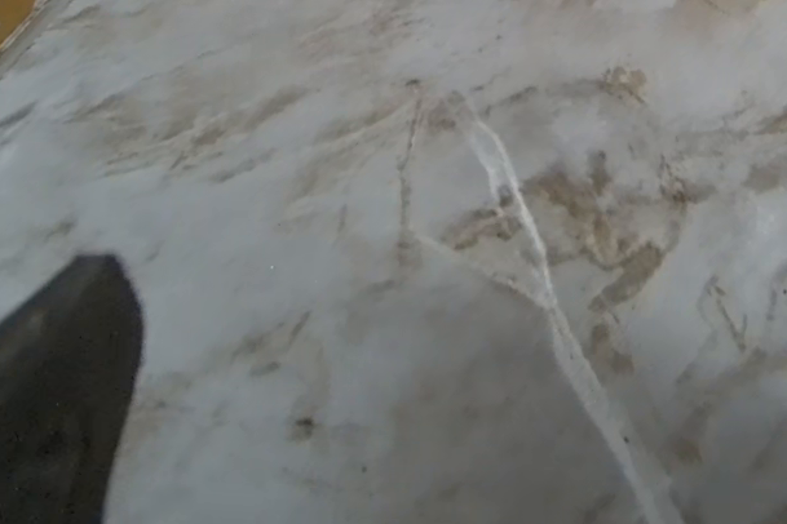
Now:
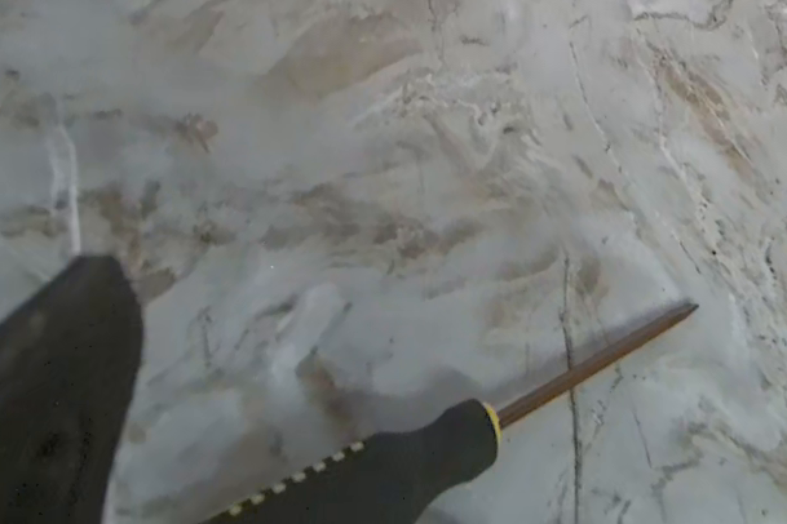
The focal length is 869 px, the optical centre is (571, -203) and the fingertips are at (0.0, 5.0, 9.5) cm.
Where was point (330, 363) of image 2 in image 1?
out of view
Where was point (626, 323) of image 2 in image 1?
out of view
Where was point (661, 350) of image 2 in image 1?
out of view
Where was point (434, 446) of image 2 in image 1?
out of view
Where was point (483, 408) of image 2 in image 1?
out of view
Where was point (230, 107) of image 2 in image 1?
[651, 49]
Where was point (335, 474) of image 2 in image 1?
out of view
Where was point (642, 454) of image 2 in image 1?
out of view
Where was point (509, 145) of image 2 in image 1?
out of view
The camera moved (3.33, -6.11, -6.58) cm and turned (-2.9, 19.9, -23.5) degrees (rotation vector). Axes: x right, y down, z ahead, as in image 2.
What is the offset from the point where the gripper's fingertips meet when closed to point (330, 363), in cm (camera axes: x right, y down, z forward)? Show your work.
Same point in image 1: out of view, so can't triangulate
Depth ≈ 26.9 cm
Right of the camera ≈ -7.5 cm
Down from the camera ≈ 16.4 cm
Offset = (right, down, depth) − fingertips = (-7.5, 16.4, 26.9) − (0.0, 5.0, 9.5) = (-7.5, 11.4, 17.4) cm
Between the fingers? no
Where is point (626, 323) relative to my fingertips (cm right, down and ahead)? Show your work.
Same point in image 1: out of view, so can't triangulate
Depth ≈ 31.6 cm
Right of the camera ≈ 2.0 cm
Down from the camera ≈ 17.9 cm
Offset = (right, down, depth) − fingertips = (2.0, 17.9, 31.6) − (0.0, 5.0, 9.5) = (2.0, 12.9, 22.1) cm
Between the fingers? no
